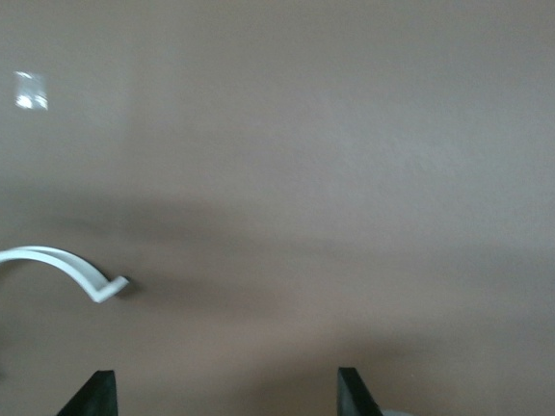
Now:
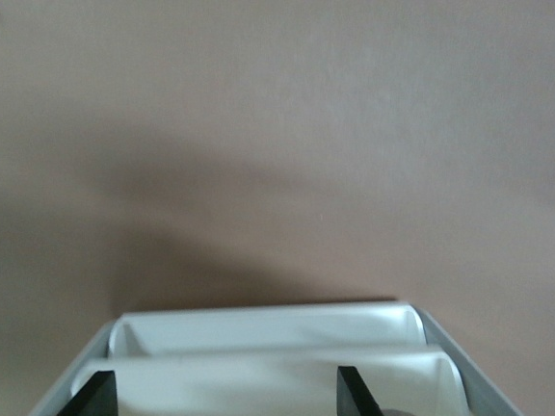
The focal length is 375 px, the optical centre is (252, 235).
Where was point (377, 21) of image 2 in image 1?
[424, 235]
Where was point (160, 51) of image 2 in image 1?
[267, 288]
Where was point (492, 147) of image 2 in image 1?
[535, 300]
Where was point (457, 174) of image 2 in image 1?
[512, 325]
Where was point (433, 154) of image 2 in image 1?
[489, 315]
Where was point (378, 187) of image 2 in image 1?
[452, 347]
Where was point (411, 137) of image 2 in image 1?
[470, 306]
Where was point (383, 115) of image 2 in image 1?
[444, 295]
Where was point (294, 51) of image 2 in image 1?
[367, 267]
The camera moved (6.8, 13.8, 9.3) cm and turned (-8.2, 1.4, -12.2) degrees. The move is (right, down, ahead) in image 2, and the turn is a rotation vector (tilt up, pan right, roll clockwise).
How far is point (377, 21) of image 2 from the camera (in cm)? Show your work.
Same point in image 1: (424, 235)
Lens distortion: small
With the camera's turn undone = (424, 235) rotated by (8.2, -1.4, 12.2) degrees = (415, 217)
Shift in y = 217 − 21 = 196 px
Pixels from centre = 217 − 235 = -18 px
Depth = (focal length × move down − pixels from centre × move ahead) ÷ shift = (375 × 13.8 − (-18) × 9.3) ÷ 196 = (5175 − (-167.4)) ÷ 196 = 5342.4 ÷ 196 = 27.3 cm
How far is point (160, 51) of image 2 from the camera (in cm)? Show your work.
Same point in image 1: (267, 288)
Lens distortion: small
With the camera's turn undone = (267, 288) rotated by (8.2, -1.4, 12.2) degrees = (252, 235)
Shift in y = 235 − 51 = 184 px
Pixels from centre = 235 − 235 = 0 px
Depth = (focal length × move down − pixels from centre × move ahead) ÷ shift = (375 × 13.8 − 0 × 9.3) ÷ 184 = (5175 − 0) ÷ 184 = 5175 ÷ 184 = 28.1 cm
